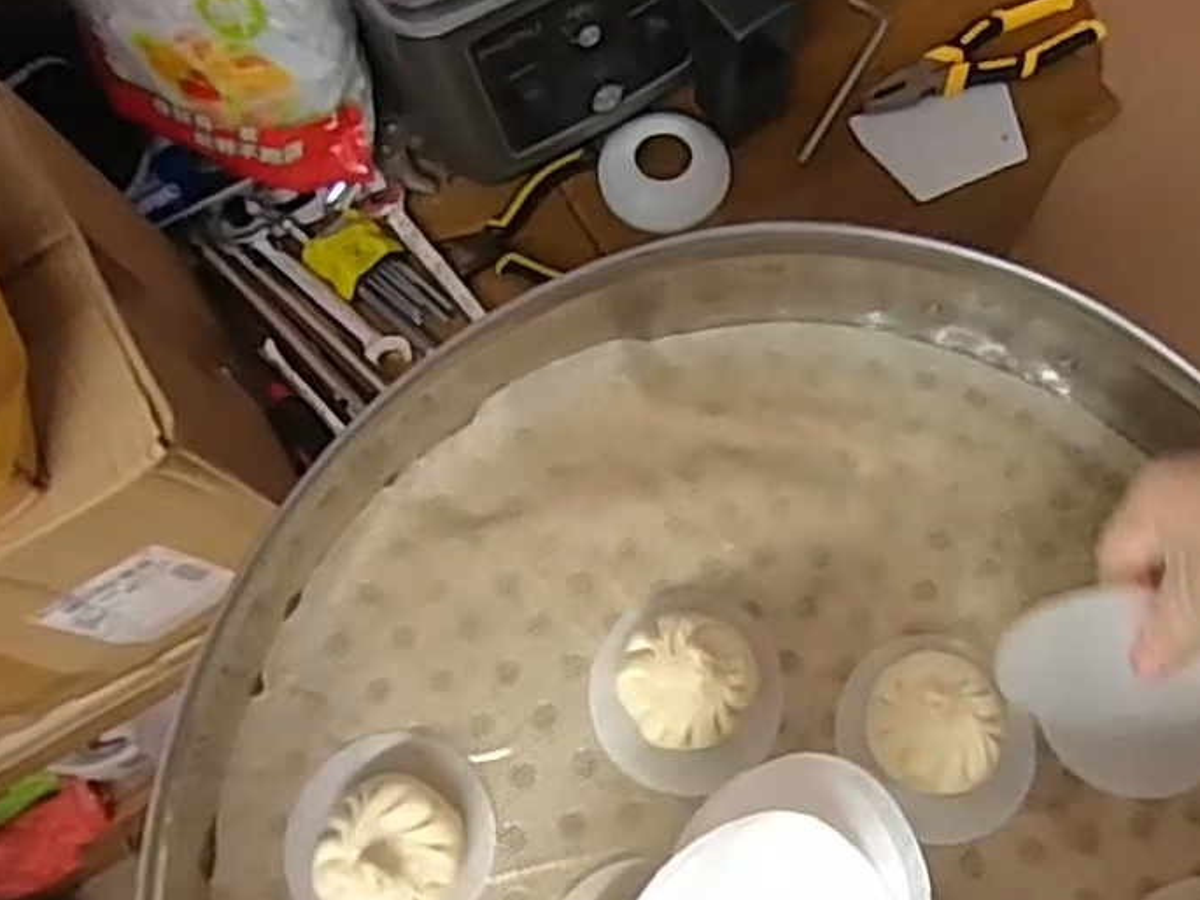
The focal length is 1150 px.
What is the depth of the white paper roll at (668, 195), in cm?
82.8
